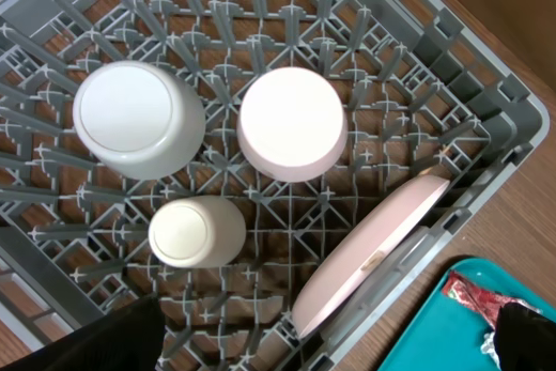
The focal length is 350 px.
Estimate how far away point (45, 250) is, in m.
0.371
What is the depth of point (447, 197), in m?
0.412
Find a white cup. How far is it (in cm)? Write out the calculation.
Position in the image: (139, 110)
Edges: (113, 169), (162, 71)
Size in the image = √((162 - 113)² + (169 - 71)²) = 110 px
True size ≈ 10.3 cm
Depth = focal length · true size / size in the image = 350 · 10.3 / 110 = 32.8 cm
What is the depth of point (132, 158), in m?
0.313
